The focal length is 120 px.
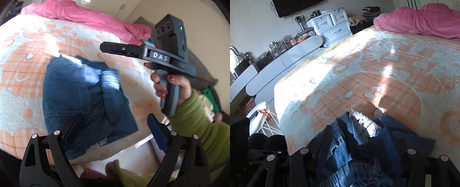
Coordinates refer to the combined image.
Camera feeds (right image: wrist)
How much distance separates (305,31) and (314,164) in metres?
1.674

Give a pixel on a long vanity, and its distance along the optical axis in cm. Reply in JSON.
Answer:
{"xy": [281, 63], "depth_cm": 124.9}

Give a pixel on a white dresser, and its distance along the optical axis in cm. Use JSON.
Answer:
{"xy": [331, 22], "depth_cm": 147.5}

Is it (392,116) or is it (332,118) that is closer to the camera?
(392,116)

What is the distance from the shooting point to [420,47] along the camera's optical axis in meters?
0.419

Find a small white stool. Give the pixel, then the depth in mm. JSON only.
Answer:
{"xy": [260, 115], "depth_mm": 594}

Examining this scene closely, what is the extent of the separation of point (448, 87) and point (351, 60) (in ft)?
1.301

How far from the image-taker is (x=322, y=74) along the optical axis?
0.518 m

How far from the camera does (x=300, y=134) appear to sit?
11.59 inches

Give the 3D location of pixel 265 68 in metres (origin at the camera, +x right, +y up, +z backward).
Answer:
(-0.949, 0.294, -1.138)

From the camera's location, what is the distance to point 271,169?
0.053m

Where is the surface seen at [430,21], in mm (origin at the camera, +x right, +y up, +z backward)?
(486, 441, -466)

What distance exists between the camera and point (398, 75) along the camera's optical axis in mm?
324

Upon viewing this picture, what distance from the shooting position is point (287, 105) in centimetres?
44.1

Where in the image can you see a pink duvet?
[454,22]

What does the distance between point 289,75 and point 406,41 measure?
29.17 inches

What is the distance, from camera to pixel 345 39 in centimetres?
86.2

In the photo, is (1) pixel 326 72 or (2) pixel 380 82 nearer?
(2) pixel 380 82

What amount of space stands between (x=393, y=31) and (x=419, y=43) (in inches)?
8.49

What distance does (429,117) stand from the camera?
7.42 inches

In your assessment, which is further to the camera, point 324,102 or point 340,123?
point 324,102
